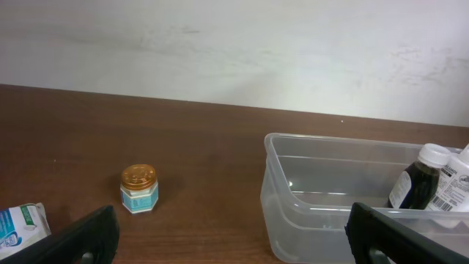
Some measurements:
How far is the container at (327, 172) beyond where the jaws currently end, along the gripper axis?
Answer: 8.6 inches
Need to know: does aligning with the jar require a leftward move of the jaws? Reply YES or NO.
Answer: YES
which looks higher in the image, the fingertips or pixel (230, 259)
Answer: the fingertips
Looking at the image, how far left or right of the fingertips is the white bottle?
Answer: 11.7 inches to the right
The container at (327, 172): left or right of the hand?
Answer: right
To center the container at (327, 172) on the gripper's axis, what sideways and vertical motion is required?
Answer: 5.4 inches to the right; 5.3 inches down
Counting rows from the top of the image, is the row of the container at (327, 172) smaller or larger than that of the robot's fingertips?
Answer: smaller
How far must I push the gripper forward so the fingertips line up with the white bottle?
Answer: 7.1 inches
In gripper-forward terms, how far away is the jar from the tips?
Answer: 5.9 inches
